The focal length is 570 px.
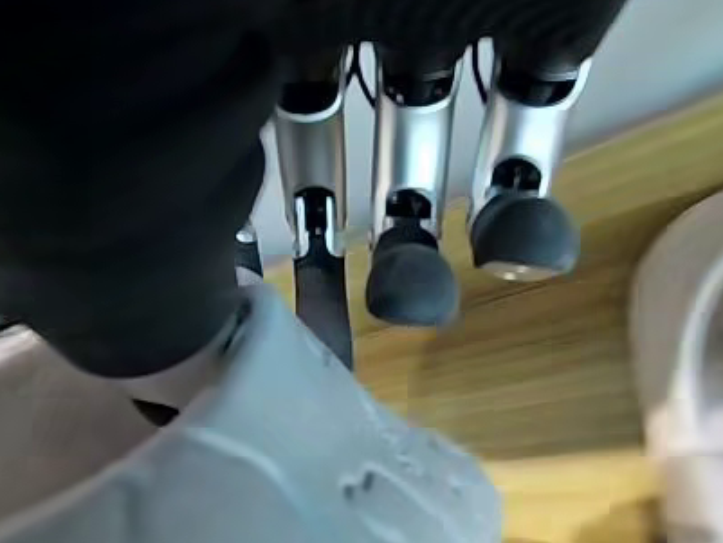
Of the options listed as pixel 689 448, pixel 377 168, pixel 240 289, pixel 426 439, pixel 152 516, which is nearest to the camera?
pixel 152 516

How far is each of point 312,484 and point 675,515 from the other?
0.606 ft

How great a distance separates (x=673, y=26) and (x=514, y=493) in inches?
9.06

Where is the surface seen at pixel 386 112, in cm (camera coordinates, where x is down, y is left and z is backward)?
(-3.5, -0.5, -13.4)

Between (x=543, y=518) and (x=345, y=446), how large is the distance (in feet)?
0.636

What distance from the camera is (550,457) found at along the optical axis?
0.270m

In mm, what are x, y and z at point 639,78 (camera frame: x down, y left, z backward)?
(-93, -135, -312)

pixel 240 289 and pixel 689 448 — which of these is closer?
pixel 240 289

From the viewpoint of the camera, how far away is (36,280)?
5.8 cm

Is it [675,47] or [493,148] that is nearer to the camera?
[493,148]

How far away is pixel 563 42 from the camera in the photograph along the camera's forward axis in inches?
3.55

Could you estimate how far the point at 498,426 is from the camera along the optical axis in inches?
11.74

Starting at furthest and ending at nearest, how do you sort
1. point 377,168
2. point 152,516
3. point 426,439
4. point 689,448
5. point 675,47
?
1. point 675,47
2. point 689,448
3. point 377,168
4. point 426,439
5. point 152,516

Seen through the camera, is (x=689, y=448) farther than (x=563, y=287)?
No

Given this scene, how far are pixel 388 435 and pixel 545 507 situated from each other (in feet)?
0.604

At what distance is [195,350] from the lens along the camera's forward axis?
0.076m

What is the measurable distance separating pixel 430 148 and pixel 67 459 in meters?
0.101

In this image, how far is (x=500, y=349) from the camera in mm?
337

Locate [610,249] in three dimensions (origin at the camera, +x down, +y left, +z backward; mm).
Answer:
(-10, -129, -319)

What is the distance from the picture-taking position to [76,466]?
0.090 metres

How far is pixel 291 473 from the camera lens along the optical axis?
0.247ft

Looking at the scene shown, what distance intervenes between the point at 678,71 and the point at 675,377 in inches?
6.34

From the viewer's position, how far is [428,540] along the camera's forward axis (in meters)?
0.089
